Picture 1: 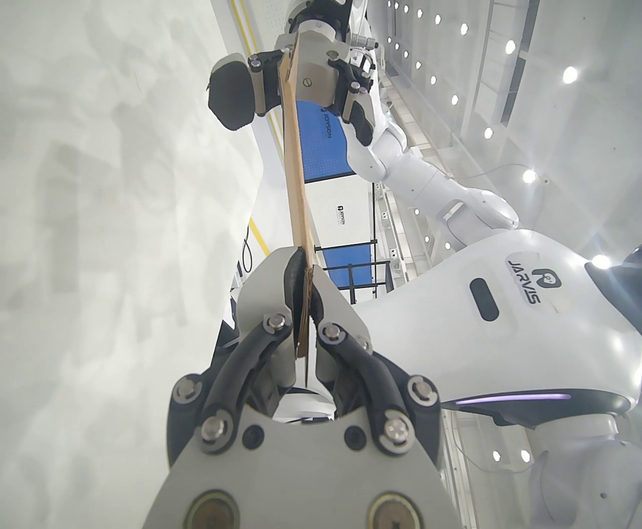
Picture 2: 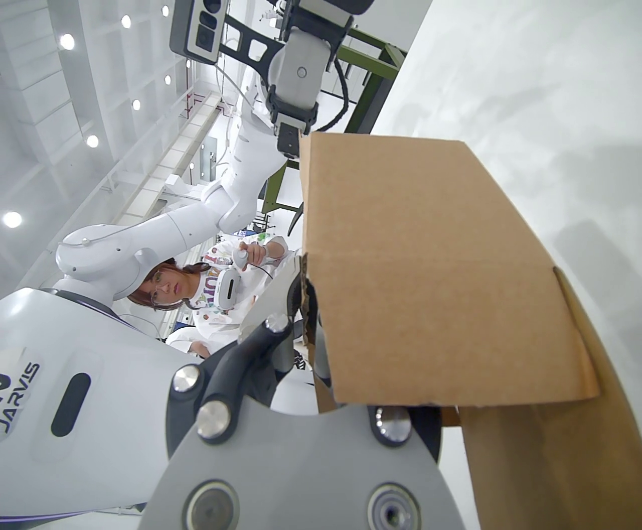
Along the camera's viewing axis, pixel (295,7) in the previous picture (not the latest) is 23cm out.
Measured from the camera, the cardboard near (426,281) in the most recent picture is 7cm away.
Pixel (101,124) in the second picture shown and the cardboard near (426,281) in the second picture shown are 596cm apart.
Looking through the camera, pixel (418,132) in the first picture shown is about 551cm away.
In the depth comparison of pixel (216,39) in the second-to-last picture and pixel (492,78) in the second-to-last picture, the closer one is pixel (216,39) in the second-to-last picture.
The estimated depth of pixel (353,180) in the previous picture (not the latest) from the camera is 338cm.
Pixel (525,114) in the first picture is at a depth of 330cm.
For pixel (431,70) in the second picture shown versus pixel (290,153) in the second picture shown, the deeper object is pixel (431,70) in the second picture shown.
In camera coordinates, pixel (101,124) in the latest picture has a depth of 403cm.
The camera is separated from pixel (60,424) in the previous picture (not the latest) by 15cm.
